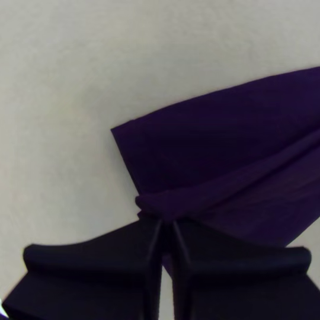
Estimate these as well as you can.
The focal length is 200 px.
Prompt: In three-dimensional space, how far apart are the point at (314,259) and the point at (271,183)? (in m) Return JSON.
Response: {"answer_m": 0.153}

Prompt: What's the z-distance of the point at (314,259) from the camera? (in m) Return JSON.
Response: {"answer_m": 0.196}

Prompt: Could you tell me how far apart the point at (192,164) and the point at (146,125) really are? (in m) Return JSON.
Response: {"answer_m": 0.051}

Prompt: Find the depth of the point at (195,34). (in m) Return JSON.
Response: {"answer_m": 0.170}

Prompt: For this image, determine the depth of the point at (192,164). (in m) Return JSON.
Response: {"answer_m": 0.172}

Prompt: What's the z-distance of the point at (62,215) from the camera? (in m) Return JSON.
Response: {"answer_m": 0.159}

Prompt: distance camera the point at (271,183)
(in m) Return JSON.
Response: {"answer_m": 0.180}

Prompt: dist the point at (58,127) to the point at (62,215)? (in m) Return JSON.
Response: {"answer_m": 0.076}

